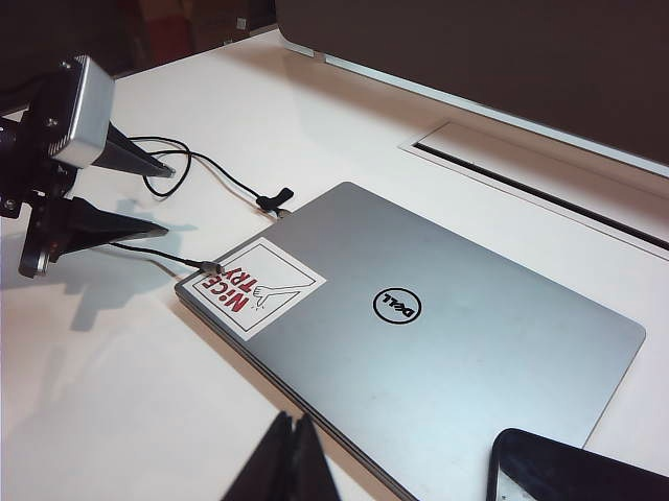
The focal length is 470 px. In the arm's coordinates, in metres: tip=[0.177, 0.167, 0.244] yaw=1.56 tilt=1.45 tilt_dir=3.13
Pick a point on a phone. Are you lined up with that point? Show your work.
Phone: at (575, 471)
Going straight down, the gripper lands: below the image
Error right in the image ≈ 0.152 m
Error up in the image ≈ 0.093 m
Image right, in the arm's axes = (cos(yaw), sin(yaw)) = (cos(1.56), sin(1.56)) = (0.011, 1.000)
Image up, in the arm's axes = (-sin(yaw), cos(yaw)) = (-1.000, 0.011)
Move = error right × image right + error up × image up = 0.152 × (0.011, 1.000) + 0.093 × (-1.000, 0.011) = (-0.091, 0.153) m
New position = tip + move = (0.177, 0.167) + (-0.091, 0.153) = (0.086, 0.320) m
Distance to move = √((-0.091)² + 0.153²) = 0.178 m
Lined up (within 0.02 m)? 0.178 ≥ 0.02, so no
